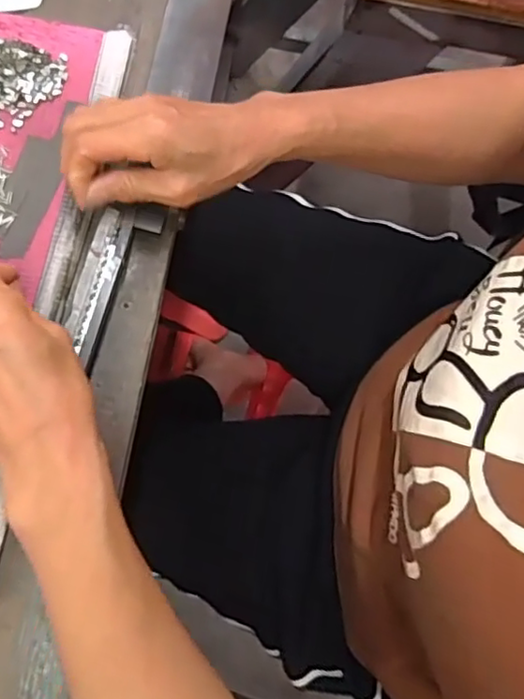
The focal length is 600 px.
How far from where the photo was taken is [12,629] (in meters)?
0.351

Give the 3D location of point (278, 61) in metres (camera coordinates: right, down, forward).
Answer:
(0.033, -0.590, 1.144)

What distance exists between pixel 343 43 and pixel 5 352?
48.1 cm

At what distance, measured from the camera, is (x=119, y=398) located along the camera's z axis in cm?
38.4

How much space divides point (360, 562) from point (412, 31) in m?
0.458

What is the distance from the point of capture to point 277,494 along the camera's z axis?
610 millimetres

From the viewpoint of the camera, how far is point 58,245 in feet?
1.213

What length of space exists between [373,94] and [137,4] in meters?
0.200

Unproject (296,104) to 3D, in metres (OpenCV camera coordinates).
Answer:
(0.020, -0.154, 0.358)

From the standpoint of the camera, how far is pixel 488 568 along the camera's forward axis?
0.314 m

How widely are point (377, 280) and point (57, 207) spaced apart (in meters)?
0.298

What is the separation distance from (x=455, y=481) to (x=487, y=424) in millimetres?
32

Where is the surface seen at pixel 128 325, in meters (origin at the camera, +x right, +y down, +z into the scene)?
(-0.090, -0.019, 0.388)

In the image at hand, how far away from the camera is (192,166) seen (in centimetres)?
32.8

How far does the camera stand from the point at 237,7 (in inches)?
36.42

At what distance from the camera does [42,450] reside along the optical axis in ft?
0.938

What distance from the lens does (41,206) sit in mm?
371
